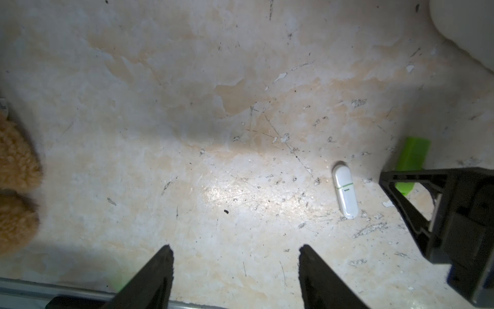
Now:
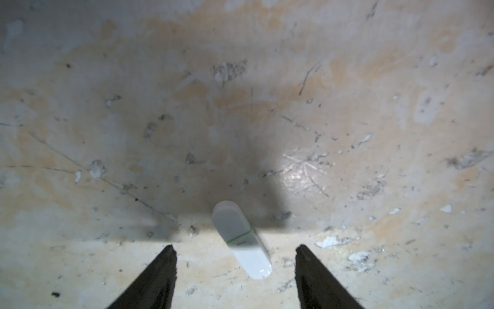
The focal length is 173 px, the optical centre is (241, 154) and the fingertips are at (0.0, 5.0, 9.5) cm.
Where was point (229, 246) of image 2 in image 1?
[337, 193]
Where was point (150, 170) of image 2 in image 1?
[309, 142]
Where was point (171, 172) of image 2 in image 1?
[319, 145]
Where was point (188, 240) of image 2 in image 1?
[313, 187]
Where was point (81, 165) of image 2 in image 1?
[279, 134]
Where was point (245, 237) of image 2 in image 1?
[349, 186]
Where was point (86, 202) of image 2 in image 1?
[271, 154]
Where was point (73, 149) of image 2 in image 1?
[279, 126]
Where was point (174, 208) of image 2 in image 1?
[313, 165]
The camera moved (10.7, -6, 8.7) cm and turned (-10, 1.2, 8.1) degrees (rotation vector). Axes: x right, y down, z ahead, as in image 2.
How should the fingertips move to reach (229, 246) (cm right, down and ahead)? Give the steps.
Match in image 1: (337, 193)
Lens distortion: small
Without the rotation = (337, 193) rotated by (10, -1.2, -8.1) degrees = (333, 149)
Disparity in x = 333 - 229 = 104 px
Pixels from centre = 333 - 241 = 92 px
Depth = (focal length * move right - pixels from centre * move ahead) / disparity = (173 * 10.7 - 92 * 8.7) / 104 = (1851.1 - 800.4) / 104 = 1050.7 / 104 = 10.1 cm
Right of the camera: about -0.7 cm
Down from the camera: about 5.0 cm
From the fingertips = (right, down, depth) - fingertips = (-0.7, 5.0, 10.1) - (0.0, 5.0, 9.5) = (-0.7, 0.0, 0.6) cm
Is that point where the fingertips would close? maybe
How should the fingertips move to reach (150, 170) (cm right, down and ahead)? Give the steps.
Match in image 1: (309, 142)
Lens distortion: small
Without the rotation = (309, 142) rotated by (10, -1.2, -8.1) degrees = (302, 102)
Disparity in x = 302 - 150 = 152 px
Pixels from centre = 302 - 241 = 61 px
Depth = (focal length * move right - pixels from centre * move ahead) / disparity = (173 * 10.7 - 61 * 8.7) / 152 = (1851.1 - 530.7) / 152 = 1320.4 / 152 = 8.7 cm
Right of the camera = (x - centre x) * depth / focal length = (150 - 241) * 8.7 / 173 = -4.6 cm
Down from the camera = (y - centre y) * depth / focal length = (170 - 154) * 8.7 / 173 = 0.8 cm
From the fingertips = (right, down, depth) - fingertips = (-4.6, 0.8, 8.7) - (0.0, 5.0, 9.5) = (-4.6, -4.2, -0.8) cm
Is that point where the fingertips would close? no
